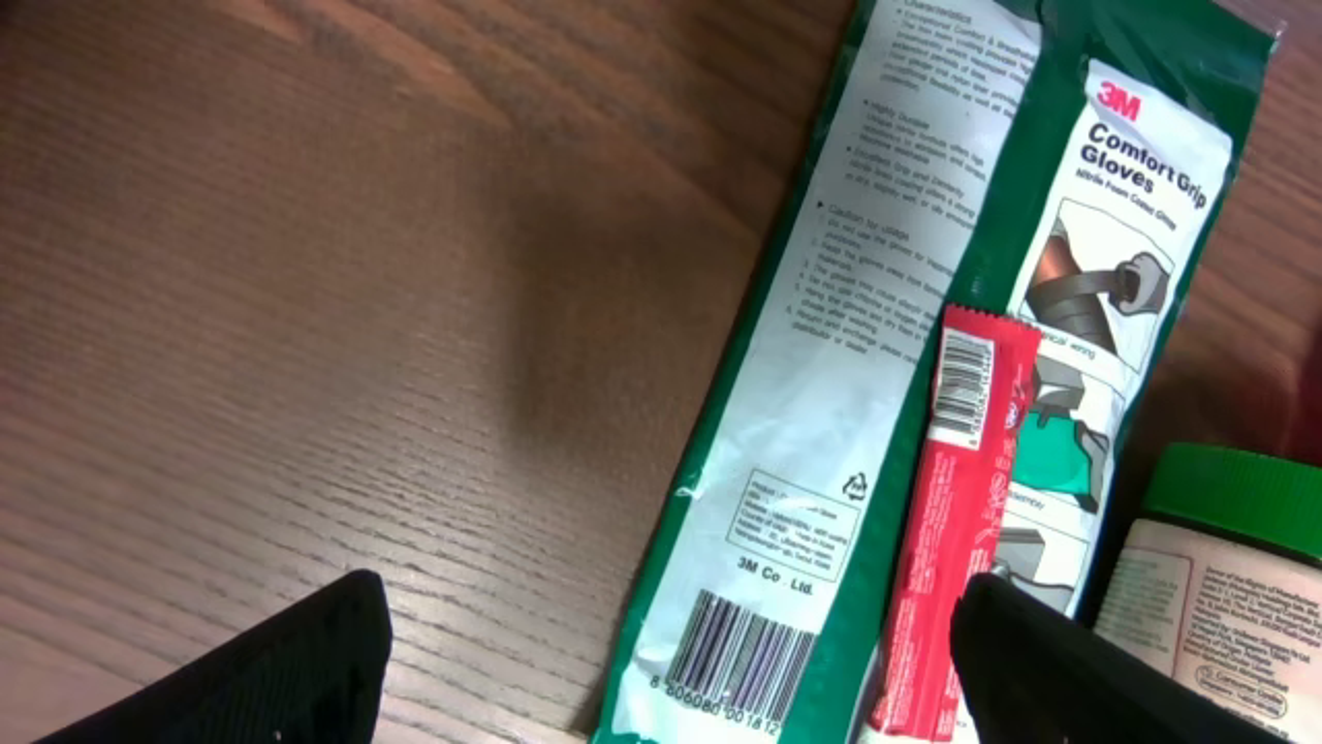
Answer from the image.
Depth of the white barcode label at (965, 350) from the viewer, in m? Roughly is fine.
0.19 m
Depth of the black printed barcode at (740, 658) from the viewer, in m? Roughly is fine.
0.19 m
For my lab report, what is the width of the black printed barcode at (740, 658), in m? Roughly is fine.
0.04 m
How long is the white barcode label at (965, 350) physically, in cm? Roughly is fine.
3 cm
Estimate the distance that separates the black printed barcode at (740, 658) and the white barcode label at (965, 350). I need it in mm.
110 mm
